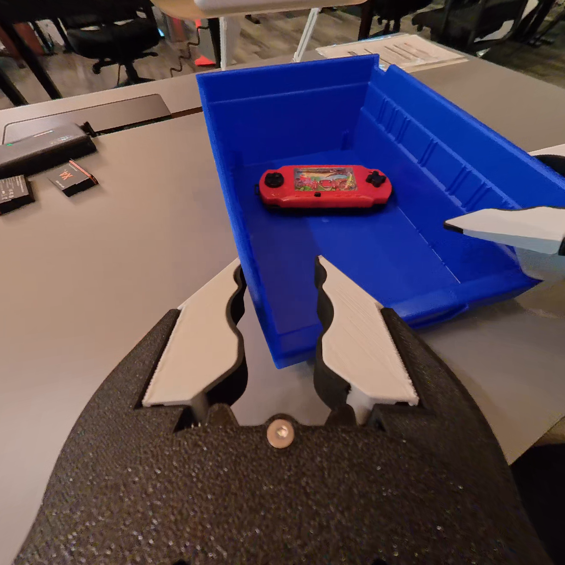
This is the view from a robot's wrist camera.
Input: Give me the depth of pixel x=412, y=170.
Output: 0.255 metres
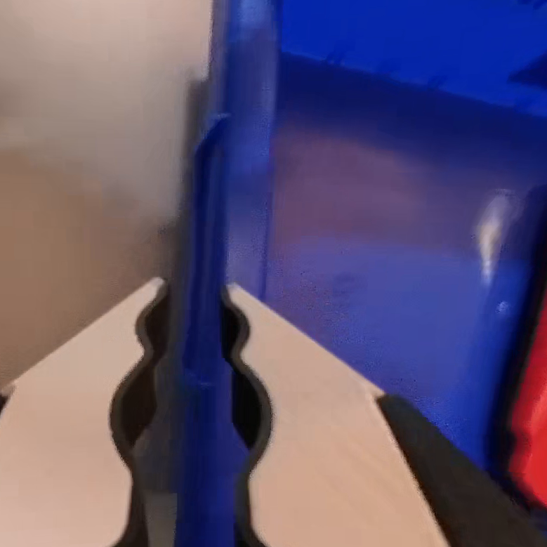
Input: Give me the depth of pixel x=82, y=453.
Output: 0.078 metres
